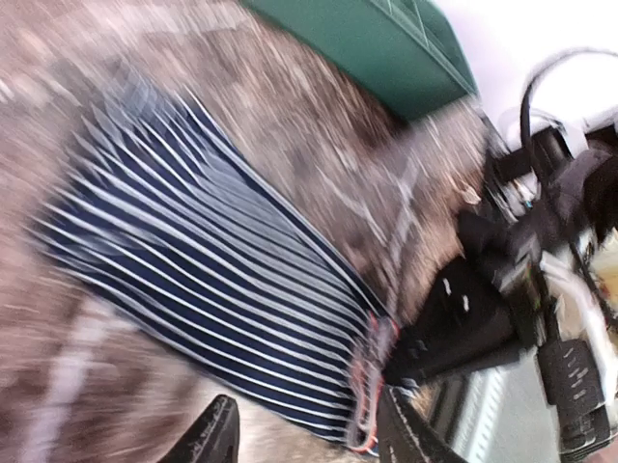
Prompt: how far between the underwear @ 212,270 and the surface at 59,226
Response: ~79 mm.

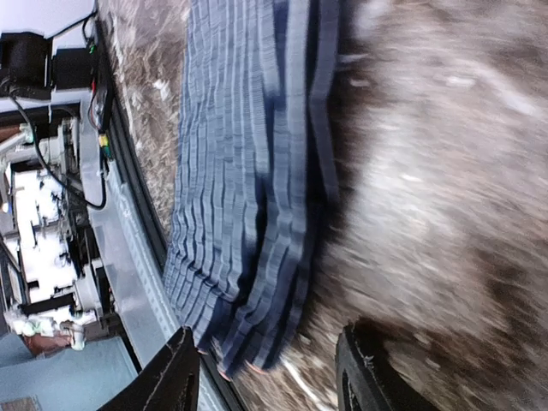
Prompt: how far between the surface at 366,375 and the surface at 368,160
Response: ~60 mm.

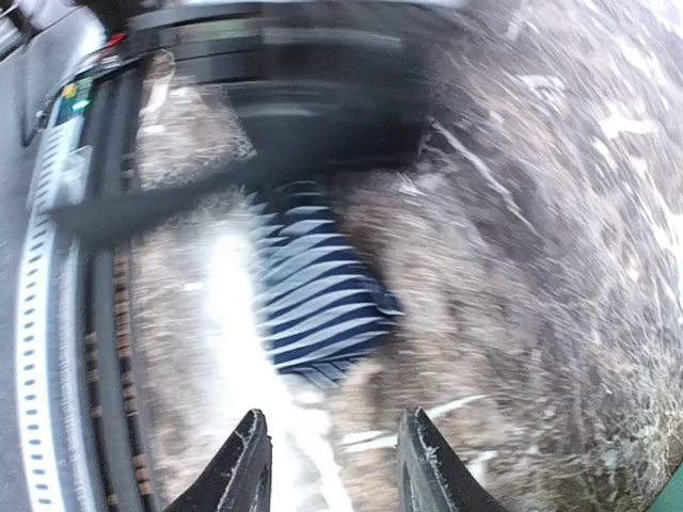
Prompt: how far between the underwear @ 315,300 and the surface at 319,289
Response: ~5 mm.

